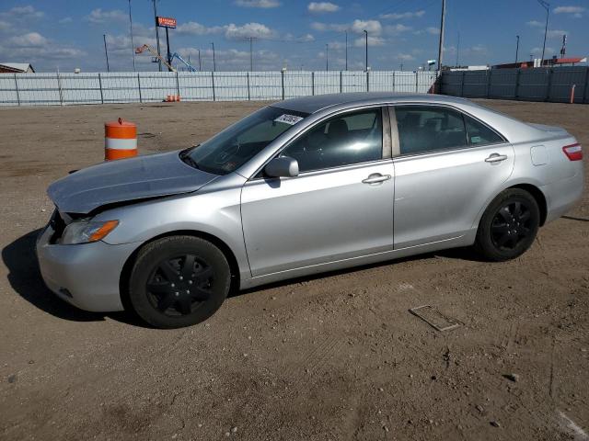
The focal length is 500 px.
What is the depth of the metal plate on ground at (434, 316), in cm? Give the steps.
Endpoints: (408, 310), (461, 324)
Real size: about 40.9 cm
Size in pixels = sqrt((461 - 408)^2 + (324 - 310)^2) = 55 px
Depth = focal length * real size / size in pixels = 500 * 40.9 / 55 = 371.8 cm
